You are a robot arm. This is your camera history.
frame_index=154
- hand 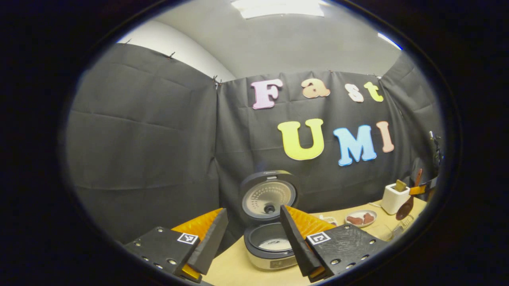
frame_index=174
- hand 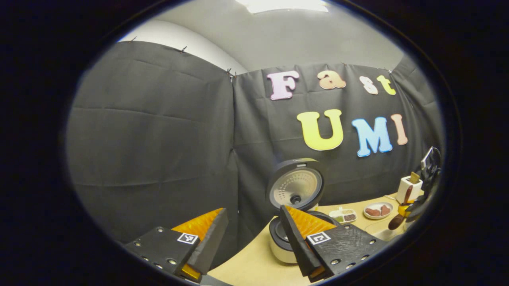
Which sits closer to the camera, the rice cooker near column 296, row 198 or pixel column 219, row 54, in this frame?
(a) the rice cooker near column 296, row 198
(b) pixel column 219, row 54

a

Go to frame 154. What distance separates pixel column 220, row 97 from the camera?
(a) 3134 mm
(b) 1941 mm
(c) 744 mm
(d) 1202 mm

d

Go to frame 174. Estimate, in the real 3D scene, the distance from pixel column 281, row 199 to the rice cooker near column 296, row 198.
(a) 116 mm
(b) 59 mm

b

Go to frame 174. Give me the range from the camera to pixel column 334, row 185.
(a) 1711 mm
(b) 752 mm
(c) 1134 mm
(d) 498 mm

b

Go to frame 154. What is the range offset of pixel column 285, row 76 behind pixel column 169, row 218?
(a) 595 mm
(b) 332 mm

a

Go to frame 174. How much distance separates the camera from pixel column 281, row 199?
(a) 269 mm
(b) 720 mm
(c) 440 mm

c

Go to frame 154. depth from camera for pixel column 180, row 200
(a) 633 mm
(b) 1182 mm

a

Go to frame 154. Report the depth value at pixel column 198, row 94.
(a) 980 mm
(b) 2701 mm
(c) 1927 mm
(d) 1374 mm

a

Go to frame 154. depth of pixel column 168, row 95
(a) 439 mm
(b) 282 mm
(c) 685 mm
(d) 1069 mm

c

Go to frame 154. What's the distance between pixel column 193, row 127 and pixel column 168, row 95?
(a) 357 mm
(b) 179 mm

a

